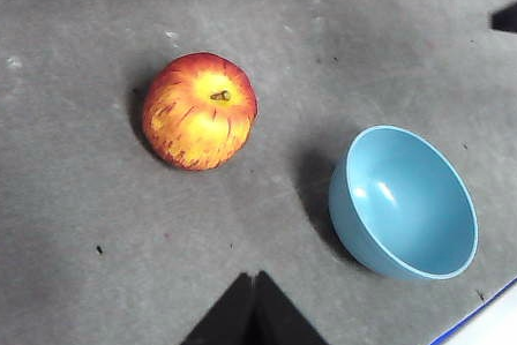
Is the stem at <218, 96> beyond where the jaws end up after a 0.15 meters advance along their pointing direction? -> yes
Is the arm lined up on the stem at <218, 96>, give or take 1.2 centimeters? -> no
